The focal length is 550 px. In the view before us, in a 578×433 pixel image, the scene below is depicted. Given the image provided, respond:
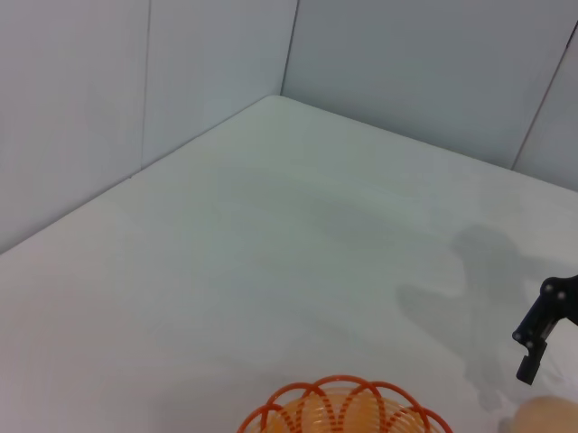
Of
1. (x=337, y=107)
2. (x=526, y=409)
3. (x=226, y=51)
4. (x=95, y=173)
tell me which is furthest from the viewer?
(x=337, y=107)

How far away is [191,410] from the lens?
1.199ft

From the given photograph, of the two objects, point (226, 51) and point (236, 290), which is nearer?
point (236, 290)

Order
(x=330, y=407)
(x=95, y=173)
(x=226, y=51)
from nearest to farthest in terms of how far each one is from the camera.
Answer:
(x=330, y=407), (x=95, y=173), (x=226, y=51)

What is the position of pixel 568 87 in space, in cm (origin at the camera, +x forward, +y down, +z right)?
(76.6, -18.1, 39.4)

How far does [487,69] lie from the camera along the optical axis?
0.790m

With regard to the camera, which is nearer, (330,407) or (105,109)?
(330,407)

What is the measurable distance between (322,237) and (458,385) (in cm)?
20.0

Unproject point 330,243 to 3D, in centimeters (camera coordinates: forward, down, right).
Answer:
(56.5, 2.5, 5.0)

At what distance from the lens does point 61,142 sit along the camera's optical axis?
47.3 cm

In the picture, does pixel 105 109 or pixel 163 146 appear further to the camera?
pixel 163 146

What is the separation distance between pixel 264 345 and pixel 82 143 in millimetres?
245

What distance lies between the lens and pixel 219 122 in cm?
74.9

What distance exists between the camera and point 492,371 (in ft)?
1.497

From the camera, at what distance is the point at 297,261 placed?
0.528 meters

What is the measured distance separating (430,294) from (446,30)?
1.438 feet

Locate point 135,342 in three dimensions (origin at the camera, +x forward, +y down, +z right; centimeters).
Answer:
(40.4, 9.0, -10.7)

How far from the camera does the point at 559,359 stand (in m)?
0.486

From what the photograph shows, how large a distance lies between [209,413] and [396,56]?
0.632 metres

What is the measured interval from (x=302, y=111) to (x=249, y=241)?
0.379 meters

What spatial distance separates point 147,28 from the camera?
20.57 inches

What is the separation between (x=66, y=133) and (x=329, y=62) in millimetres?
502

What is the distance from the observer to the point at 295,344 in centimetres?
43.5
